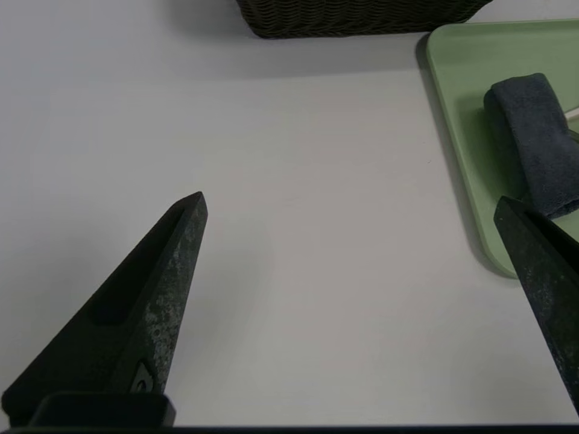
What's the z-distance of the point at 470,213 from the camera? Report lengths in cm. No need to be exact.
32
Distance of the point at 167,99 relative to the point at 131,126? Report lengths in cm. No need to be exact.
4
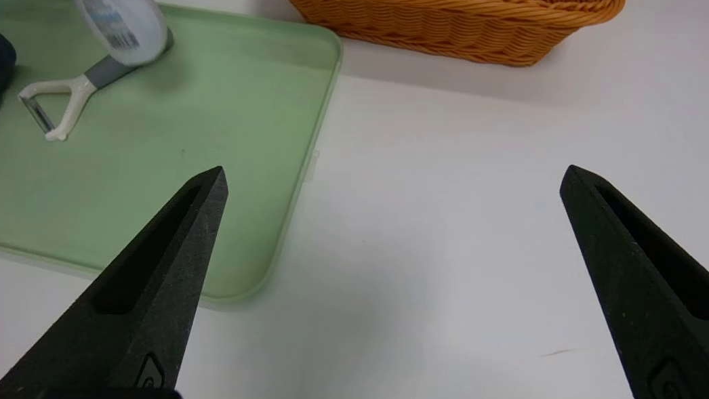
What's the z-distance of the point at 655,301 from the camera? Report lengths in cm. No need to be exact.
8
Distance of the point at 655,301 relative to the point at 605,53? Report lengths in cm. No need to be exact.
41
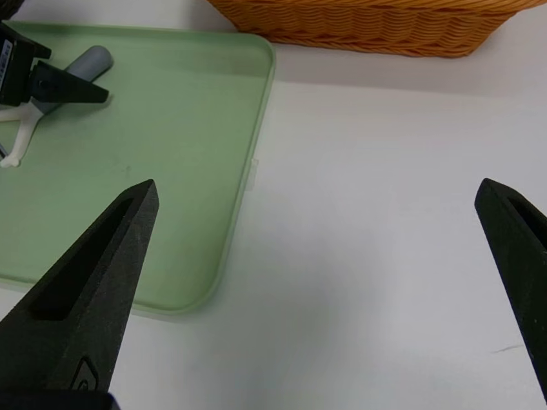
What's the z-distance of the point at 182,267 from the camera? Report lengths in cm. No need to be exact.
32
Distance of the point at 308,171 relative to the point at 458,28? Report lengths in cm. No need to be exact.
16
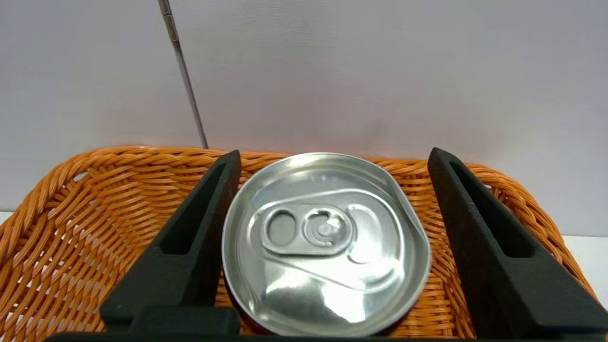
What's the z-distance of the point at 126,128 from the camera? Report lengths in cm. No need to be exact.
20
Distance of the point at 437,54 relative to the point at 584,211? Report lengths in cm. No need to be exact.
21
